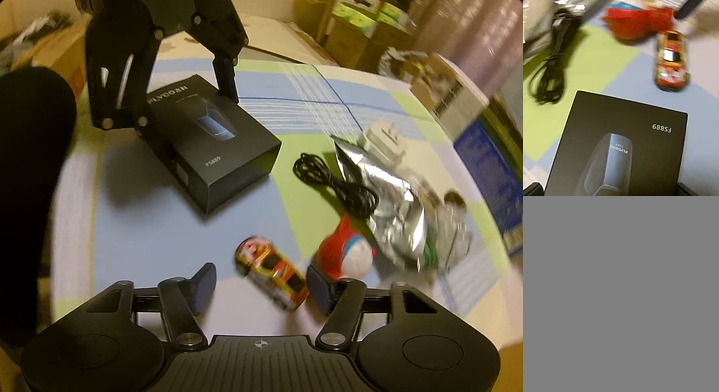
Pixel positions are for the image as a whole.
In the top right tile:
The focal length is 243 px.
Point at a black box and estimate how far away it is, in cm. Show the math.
Location: (618, 172)
Opposite edges: (552, 166), (674, 193)
Apparent size = √((674 - 552)² + (193 - 166)²) = 125 px
Actual size ≈ 7.5 cm
Distance = focal length · actual size / apparent size = 243 · 7.5 / 125 = 14.6 cm
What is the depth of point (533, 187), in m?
0.131
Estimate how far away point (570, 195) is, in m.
0.135
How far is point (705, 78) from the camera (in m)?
0.217
